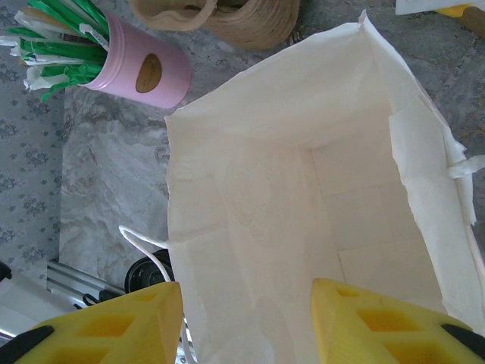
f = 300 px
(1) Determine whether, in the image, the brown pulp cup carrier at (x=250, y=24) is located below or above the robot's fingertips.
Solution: The brown pulp cup carrier at (x=250, y=24) appears above the robot's fingertips in the image.
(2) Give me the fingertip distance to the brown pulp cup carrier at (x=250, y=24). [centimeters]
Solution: I'd put it at 30.0cm.
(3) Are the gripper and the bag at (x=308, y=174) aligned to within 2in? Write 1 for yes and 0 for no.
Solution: 0
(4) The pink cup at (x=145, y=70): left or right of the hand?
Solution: Left.
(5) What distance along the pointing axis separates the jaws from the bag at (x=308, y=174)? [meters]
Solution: Around 0.272m forward.
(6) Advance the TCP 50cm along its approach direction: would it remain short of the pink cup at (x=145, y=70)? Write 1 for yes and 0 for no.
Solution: 0
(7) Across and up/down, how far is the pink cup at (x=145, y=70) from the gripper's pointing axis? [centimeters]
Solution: Move the gripper 13.7cm left and 3.8cm up.
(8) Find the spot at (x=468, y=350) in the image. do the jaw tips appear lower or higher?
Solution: In the image, the jaw tips appear higher than the spot at (x=468, y=350).
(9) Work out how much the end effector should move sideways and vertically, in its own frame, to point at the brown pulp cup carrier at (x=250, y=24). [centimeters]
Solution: The gripper should go 0.7cm right and 9.0cm up.
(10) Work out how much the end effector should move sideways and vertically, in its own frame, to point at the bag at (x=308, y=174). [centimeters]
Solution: You'd move 8.2cm right and 7.7cm down.
